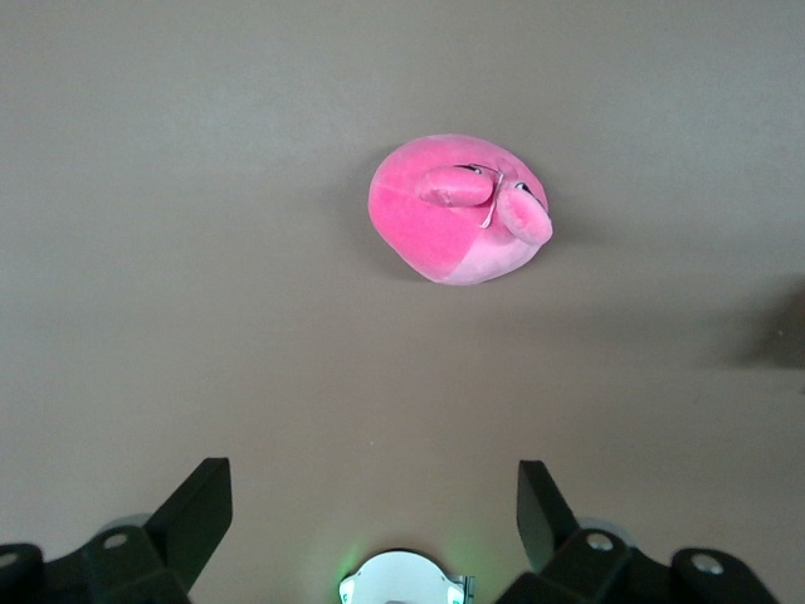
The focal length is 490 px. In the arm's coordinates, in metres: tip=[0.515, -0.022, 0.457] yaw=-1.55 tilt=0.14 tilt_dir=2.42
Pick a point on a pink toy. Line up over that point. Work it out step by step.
Pink toy: at (457, 204)
Spot straight below the gripper: (432, 288)
Gap right in the image ≈ 0.030 m
Gap up in the image ≈ 0.098 m
Image right, in the arm's axes = (cos(yaw), sin(yaw)) = (cos(-1.55), sin(-1.55)) = (0.021, -1.000)
Image up, in the arm's axes = (-sin(yaw), cos(yaw)) = (1.000, 0.021)
Move = gap right × image right + gap up × image up = 0.030 × (0.021, -1.000) + 0.098 × (1.000, 0.021) = (0.099, -0.028) m
Target = tip + move = (0.515, -0.022) + (0.099, -0.028) = (0.614, -0.050) m
Length of the move = √(0.099² + (-0.028)²) = 0.103 m
Lined up before the move (within 0.02 m)? 0.103 ≥ 0.02, so no
